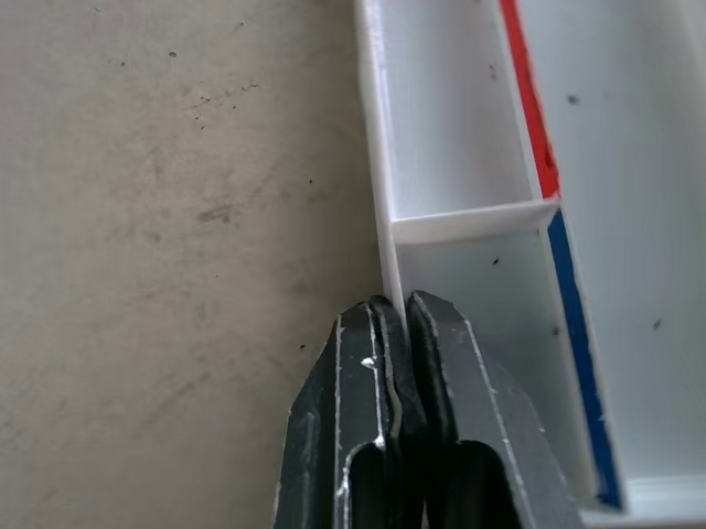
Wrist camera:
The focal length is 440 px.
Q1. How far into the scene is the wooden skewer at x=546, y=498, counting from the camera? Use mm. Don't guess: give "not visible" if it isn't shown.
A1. not visible

Q2. From this vantage point, how far off is the surface at x=694, y=441? Use mm.
A2. Depth: 88 mm.

Q3. Where in the image can you see any thin wall? Don't guess: give "not visible" if it isn't shown.
A3. x=382, y=222

Q4. Say whether the surface at x=530, y=224 is located less than 200 mm from the camera that shot this.
A4. Yes.

